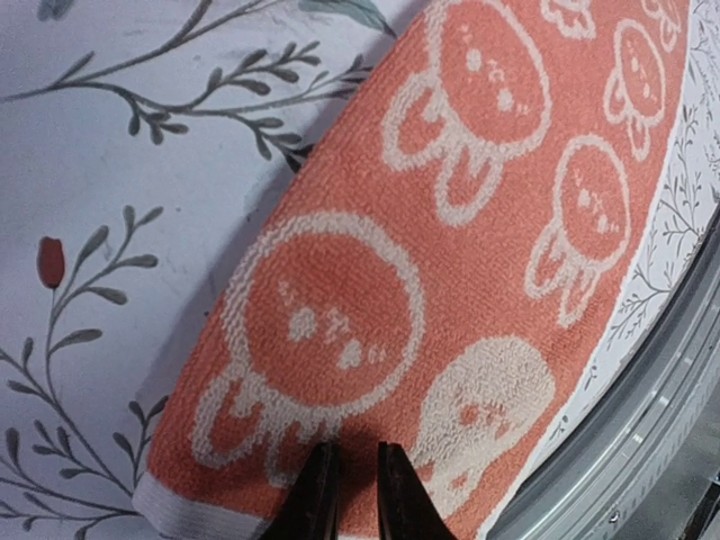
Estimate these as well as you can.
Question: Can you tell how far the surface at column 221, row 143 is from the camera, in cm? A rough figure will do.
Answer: Looks like 8 centimeters.

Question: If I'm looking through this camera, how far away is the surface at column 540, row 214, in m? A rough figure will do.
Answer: That's 0.11 meters.

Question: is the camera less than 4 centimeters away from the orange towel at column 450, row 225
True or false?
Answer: False

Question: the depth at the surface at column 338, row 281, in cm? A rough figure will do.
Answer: 9 centimeters from the camera.

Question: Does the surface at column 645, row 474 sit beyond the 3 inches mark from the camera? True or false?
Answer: True

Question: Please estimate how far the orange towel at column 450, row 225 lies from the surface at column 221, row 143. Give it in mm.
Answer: ~58 millimeters

